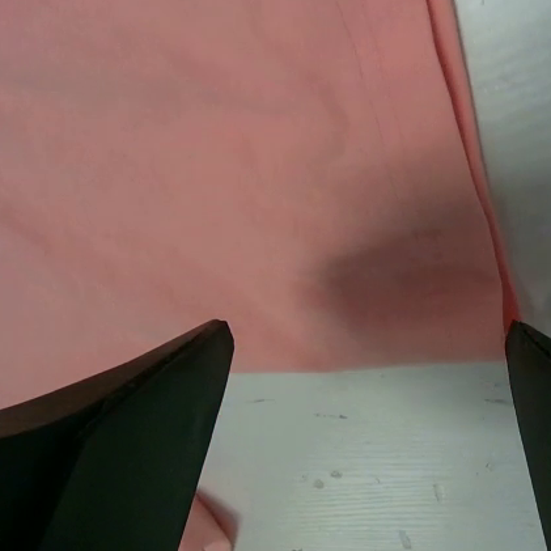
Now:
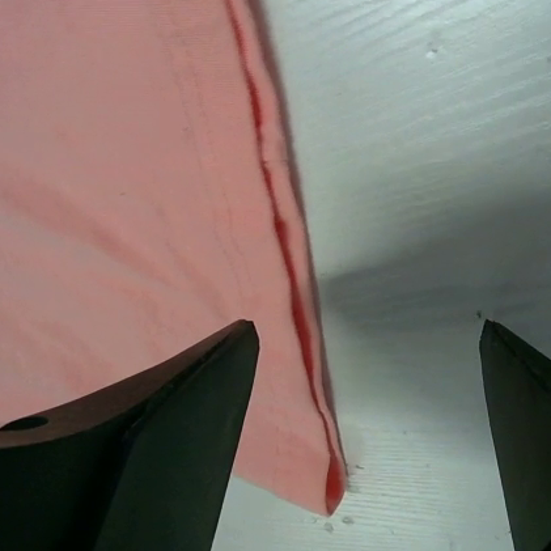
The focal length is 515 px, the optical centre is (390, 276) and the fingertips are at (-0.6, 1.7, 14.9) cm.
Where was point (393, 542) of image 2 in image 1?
[379, 490]
